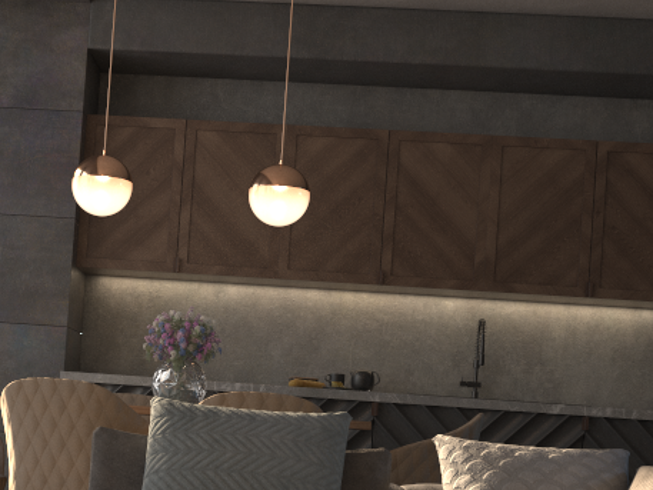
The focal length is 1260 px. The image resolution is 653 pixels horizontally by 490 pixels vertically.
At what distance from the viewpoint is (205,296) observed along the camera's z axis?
737cm

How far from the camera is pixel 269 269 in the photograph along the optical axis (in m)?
7.05

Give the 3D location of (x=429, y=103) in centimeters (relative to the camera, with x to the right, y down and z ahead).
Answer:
(59, -81, 757)

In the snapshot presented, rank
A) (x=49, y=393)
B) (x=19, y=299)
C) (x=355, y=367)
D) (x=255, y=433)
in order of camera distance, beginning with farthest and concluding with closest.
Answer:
(x=355, y=367) → (x=19, y=299) → (x=49, y=393) → (x=255, y=433)

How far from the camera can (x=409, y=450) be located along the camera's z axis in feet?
14.9

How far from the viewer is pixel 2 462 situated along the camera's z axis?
4.96 meters

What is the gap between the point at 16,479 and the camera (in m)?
4.07

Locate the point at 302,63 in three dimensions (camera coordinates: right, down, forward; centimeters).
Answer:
(-14, -100, 719)

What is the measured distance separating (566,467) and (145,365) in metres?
4.37

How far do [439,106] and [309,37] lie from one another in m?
0.94

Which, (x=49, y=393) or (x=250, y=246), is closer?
(x=49, y=393)

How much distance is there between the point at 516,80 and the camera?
24.1ft

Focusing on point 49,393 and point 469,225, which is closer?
point 49,393

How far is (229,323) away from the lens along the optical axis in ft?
24.1

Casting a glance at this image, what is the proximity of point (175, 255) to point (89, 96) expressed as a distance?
3.40 feet

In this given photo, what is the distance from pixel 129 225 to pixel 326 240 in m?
1.11

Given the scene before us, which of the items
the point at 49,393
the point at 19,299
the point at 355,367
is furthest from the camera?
the point at 355,367

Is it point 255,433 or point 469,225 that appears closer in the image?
point 255,433

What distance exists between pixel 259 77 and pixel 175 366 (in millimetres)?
3093

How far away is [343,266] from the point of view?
278 inches

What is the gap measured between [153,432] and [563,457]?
1.06 metres

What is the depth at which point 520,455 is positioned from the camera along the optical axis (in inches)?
130

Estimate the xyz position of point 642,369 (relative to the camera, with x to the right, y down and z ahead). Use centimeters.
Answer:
(179, 72, 739)
